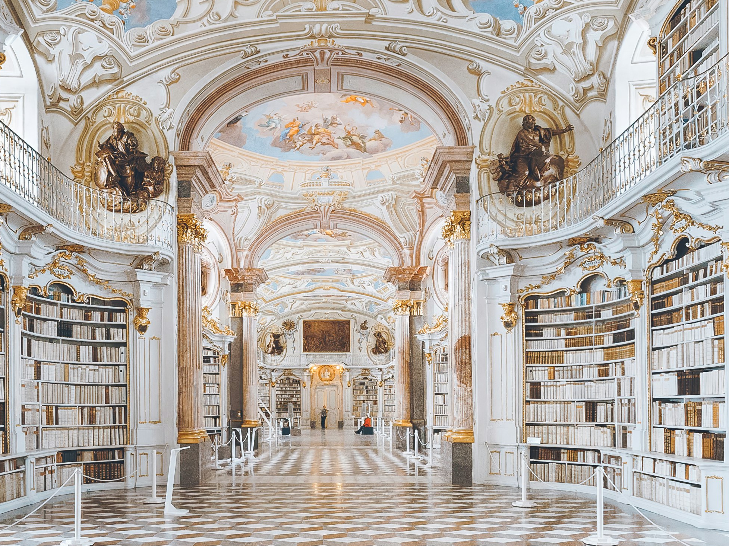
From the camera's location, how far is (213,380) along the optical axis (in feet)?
91.4

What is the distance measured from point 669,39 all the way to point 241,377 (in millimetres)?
18478

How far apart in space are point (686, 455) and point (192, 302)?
27.6ft

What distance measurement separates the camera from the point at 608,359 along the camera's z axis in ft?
45.7

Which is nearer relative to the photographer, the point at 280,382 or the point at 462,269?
the point at 462,269

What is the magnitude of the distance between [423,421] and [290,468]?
28.2 ft

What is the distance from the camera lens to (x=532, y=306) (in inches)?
602

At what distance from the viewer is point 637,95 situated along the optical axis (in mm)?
14519

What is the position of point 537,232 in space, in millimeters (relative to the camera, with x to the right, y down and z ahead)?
(2677, -633, 15401)

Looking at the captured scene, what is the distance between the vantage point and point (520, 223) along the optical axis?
15513 mm

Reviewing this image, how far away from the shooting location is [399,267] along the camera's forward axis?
27324mm

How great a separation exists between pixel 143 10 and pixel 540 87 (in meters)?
6.22

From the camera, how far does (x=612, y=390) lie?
45.2 ft

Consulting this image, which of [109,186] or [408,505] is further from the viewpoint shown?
[109,186]

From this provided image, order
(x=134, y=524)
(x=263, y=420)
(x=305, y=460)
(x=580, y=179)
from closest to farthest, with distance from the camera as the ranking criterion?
(x=134, y=524) → (x=580, y=179) → (x=305, y=460) → (x=263, y=420)

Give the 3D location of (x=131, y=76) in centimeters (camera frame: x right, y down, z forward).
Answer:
(-368, -310, 1540)

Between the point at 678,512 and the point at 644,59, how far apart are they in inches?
260

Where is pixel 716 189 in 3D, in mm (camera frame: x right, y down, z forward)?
(3522, -840, 10030)

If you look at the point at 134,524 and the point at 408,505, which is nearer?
the point at 134,524

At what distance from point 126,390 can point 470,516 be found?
630 centimetres

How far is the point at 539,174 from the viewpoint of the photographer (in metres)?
15.6

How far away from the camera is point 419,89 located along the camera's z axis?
1640 centimetres

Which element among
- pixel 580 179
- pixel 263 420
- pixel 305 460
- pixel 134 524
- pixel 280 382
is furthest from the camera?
pixel 280 382
